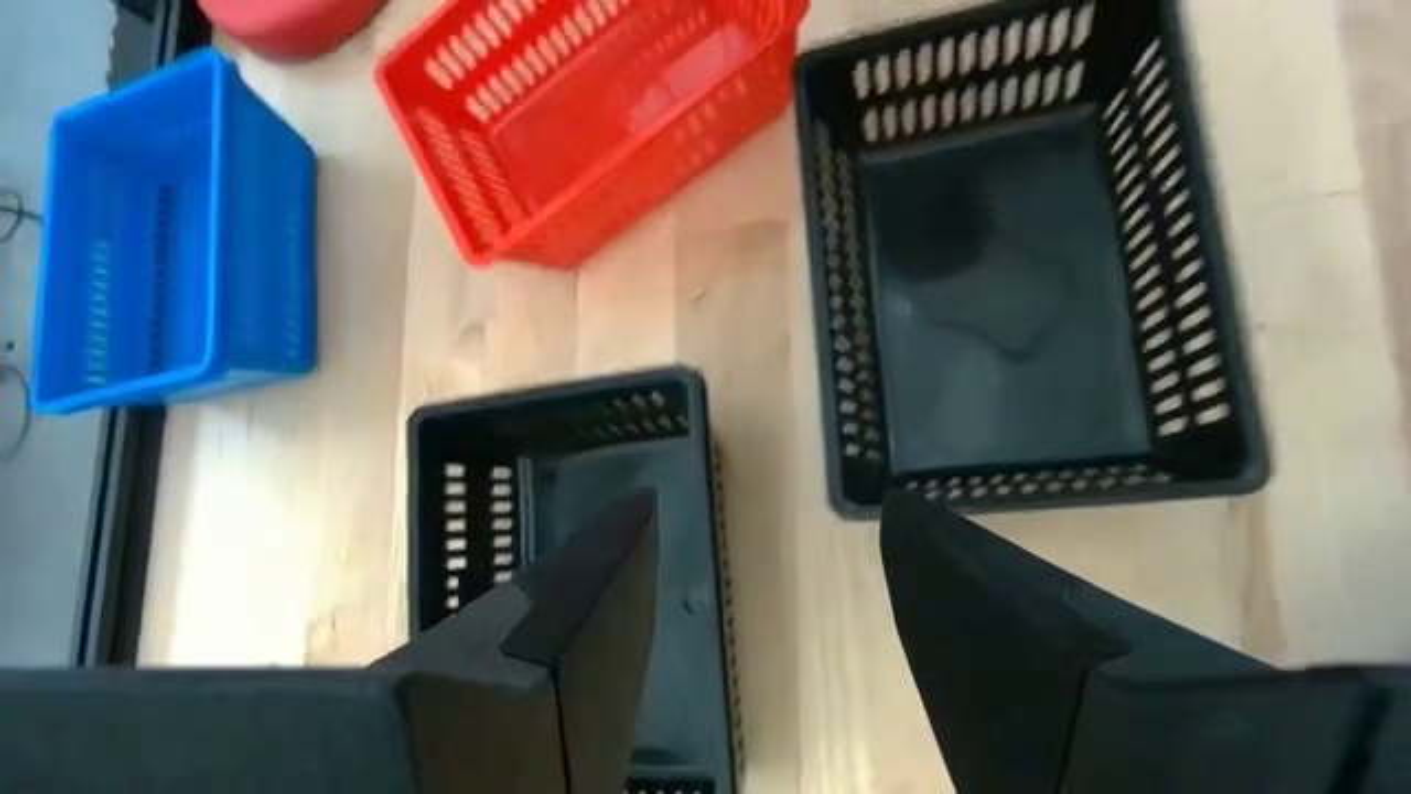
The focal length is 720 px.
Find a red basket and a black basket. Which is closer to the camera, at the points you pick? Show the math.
Red basket: pixel (569, 102), depth ≈ 32.1 cm
Black basket: pixel (1037, 371), depth ≈ 23.9 cm
Depths: 23.9 < 32.1
Closer to the camera: black basket
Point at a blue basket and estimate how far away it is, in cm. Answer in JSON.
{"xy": [179, 307], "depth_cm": 38.2}
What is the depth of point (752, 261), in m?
0.281
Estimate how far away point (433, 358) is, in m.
0.328
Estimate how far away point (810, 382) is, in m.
0.266
